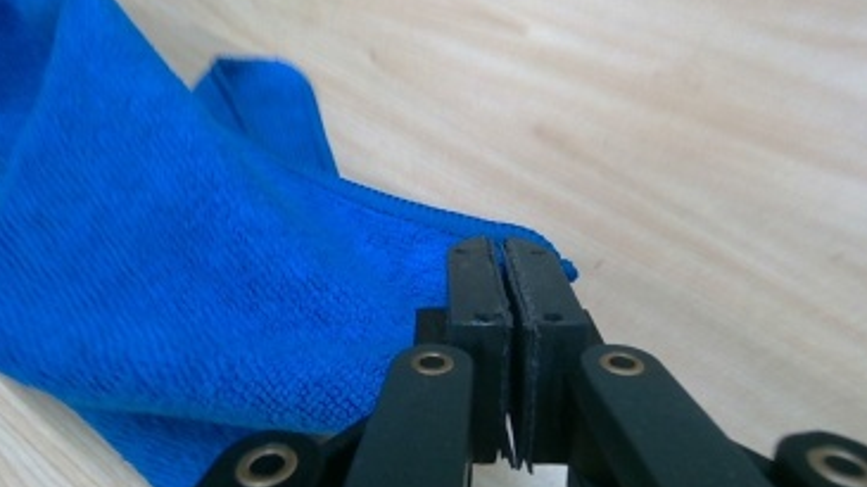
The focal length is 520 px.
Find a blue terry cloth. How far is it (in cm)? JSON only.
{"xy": [191, 283], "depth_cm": 16.3}
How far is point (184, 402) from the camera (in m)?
0.138
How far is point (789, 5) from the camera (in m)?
0.243
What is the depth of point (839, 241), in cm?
17.9
